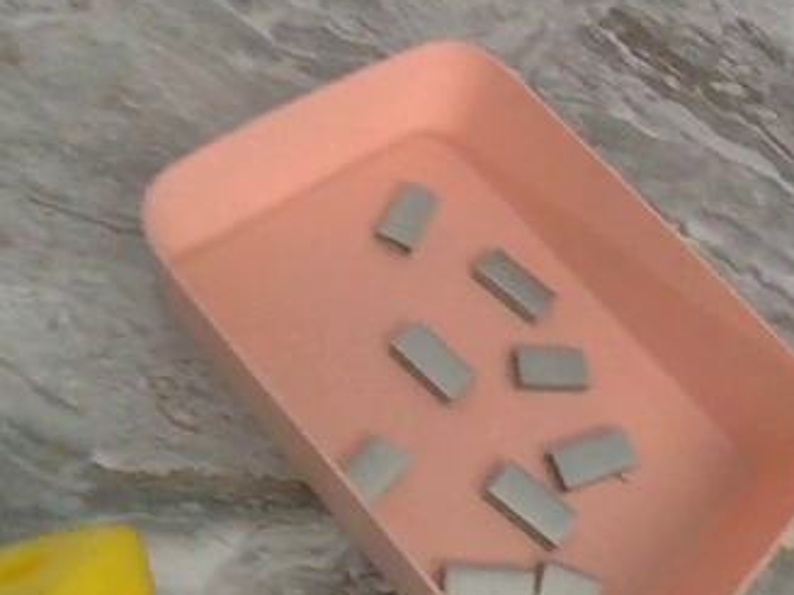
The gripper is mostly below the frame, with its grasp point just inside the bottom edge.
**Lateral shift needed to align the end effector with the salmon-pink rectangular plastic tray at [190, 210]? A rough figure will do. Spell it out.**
left: ten centimetres

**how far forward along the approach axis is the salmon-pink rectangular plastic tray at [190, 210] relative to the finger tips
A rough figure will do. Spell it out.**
eighteen centimetres

